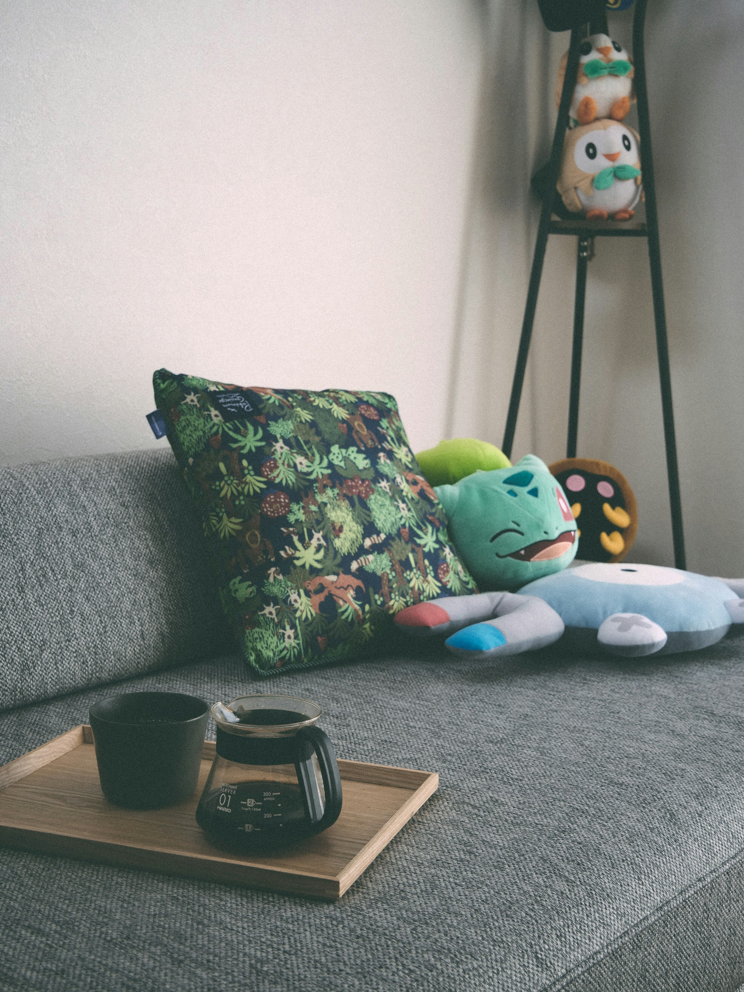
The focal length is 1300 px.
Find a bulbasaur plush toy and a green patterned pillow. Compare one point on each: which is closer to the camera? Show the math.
Bulbasaur plush toy: pixel (510, 524), depth ≈ 173.8 cm
Green patterned pillow: pixel (307, 515), depth ≈ 157.6 cm
Comparison: 157.6 < 173.8
Closer to the camera: green patterned pillow
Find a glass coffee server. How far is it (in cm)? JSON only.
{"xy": [270, 775], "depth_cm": 110.6}
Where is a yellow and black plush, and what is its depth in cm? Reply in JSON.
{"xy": [599, 507], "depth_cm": 220.7}
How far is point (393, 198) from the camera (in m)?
2.266
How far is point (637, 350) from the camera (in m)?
2.748
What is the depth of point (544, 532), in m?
1.735
